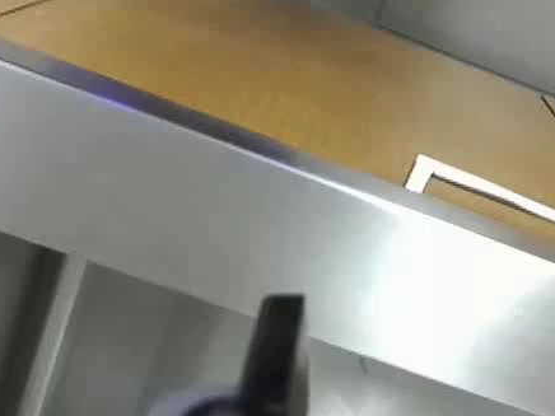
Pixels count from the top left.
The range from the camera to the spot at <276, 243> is 43.8 cm.
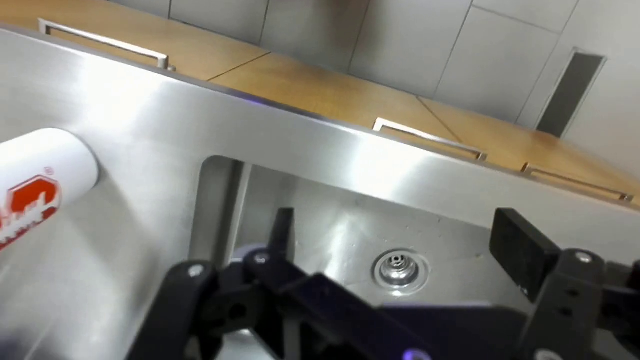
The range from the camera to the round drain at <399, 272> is 83.7 cm.
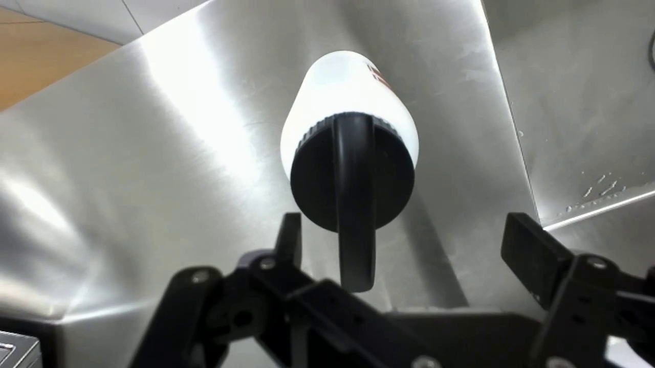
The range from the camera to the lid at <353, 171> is 15.3 cm.
